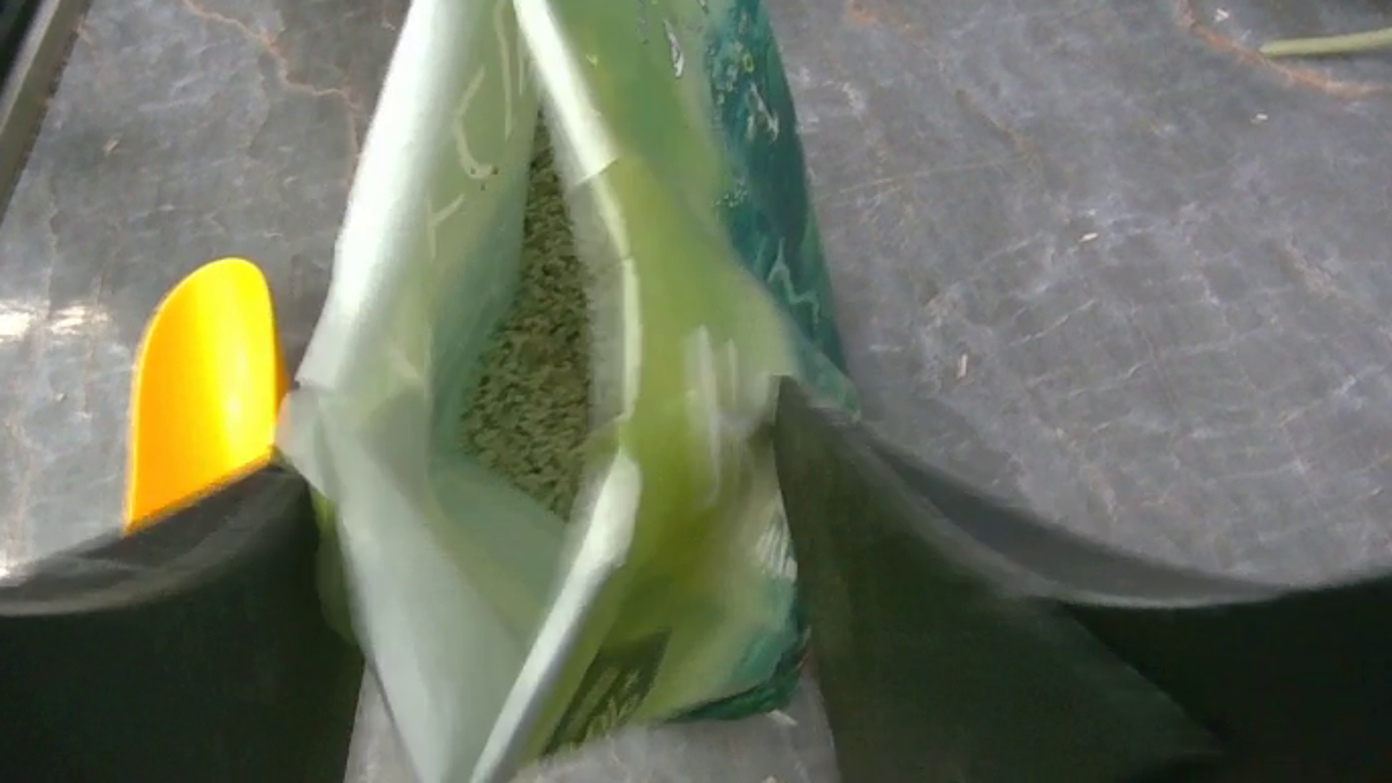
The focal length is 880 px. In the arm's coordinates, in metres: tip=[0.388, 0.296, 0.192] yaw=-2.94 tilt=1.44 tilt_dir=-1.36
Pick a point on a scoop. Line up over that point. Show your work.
Scoop: at (212, 382)
Spot straight below the gripper: (587, 401)
Offset right in the image ≈ -0.152 m
Offset up in the image ≈ 0.082 m
Image right, in the arm's axes = (cos(yaw), sin(yaw)) = (cos(-2.94), sin(-2.94)) = (-0.980, -0.200)
Image up, in the arm's axes = (-sin(yaw), cos(yaw)) = (0.200, -0.980)
Move = offset right * image right + offset up * image up = -0.152 * (-0.980, -0.200) + 0.082 * (0.200, -0.980) = (0.165, -0.050) m
Target = tip + move = (0.388, 0.296) + (0.165, -0.050) = (0.553, 0.246) m
Distance to move = sqrt(0.165^2 + (-0.050)^2) = 0.172 m
Already lined up (within 0.02 m)? 0.172 >= 0.02, so no
